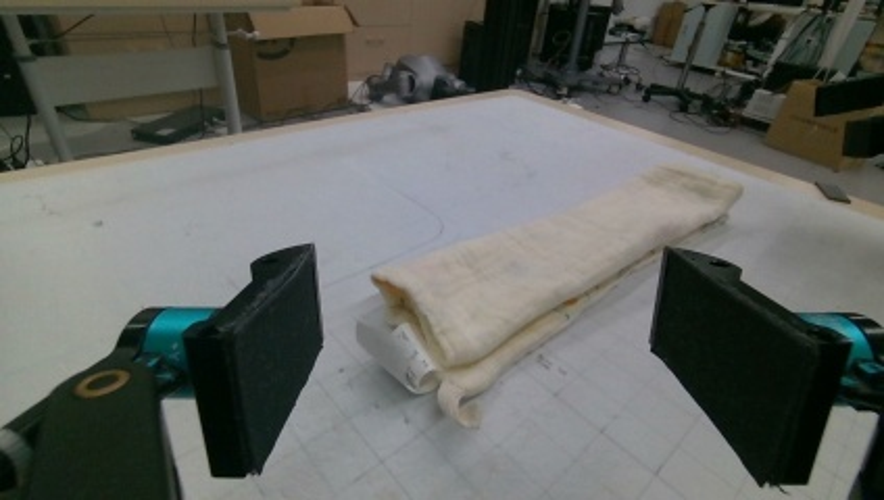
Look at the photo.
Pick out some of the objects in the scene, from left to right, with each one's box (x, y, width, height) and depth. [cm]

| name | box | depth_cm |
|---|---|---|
| cardboard box | [52, 15, 169, 106] | 195.1 |
| cardboard box | [227, 6, 127, 115] | 229.5 |
| beige folded towel | [371, 167, 371, 260] | 22.9 |
| small black object | [650, 248, 201, 237] | 8.4 |
| cardboard box | [765, 79, 119, 92] | 260.6 |
| small black object | [815, 181, 36, 23] | 48.9 |

